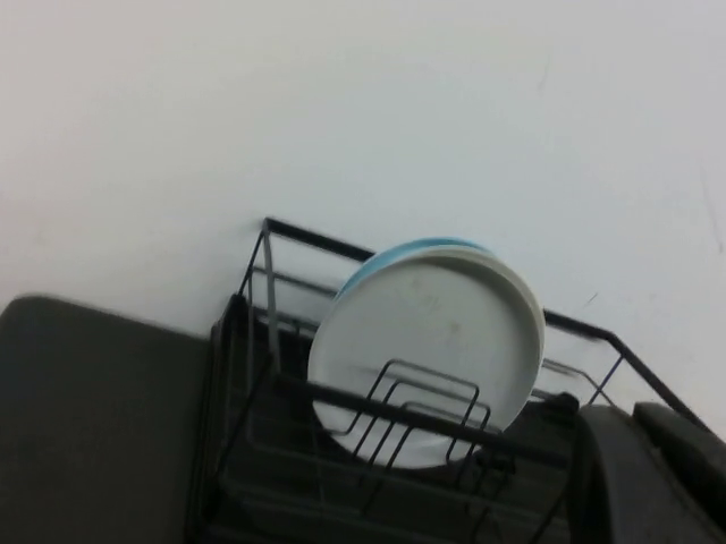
distance camera point x=394, y=111
Report lengths in cm. Number only.
Answer:
64.7
Could you estimate how much farther point x=574, y=229 is from the camera than point x=675, y=428 (cm)? Number only.
Answer:
62.1
Along the viewing direction, how far away is point x=41, y=339 (cm)? Number only.
Answer:
60.2
Now find how far point x=424, y=32 is from point x=180, y=69. Report lengths in cm. Number only.
Answer:
22.0
how far away is point x=424, y=32 from the camera in this shot
Report lengths in cm. Number only.
Answer:
62.2
